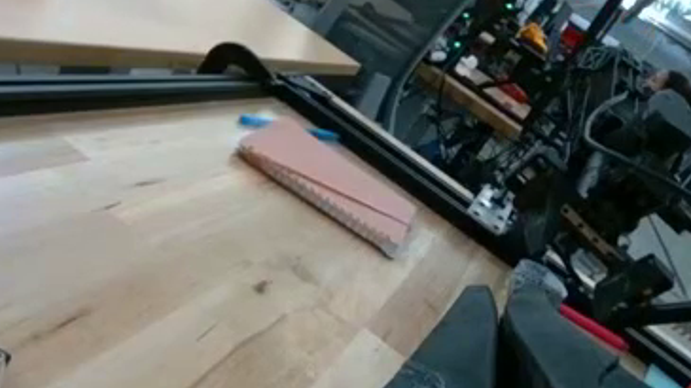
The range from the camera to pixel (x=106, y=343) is 32 cm.
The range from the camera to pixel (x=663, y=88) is 57 cm.
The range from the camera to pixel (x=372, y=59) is 176 cm.
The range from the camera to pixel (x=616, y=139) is 57 cm.
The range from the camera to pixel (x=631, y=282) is 56 cm.
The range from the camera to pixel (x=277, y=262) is 47 cm.
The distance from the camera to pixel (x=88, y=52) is 71 cm.
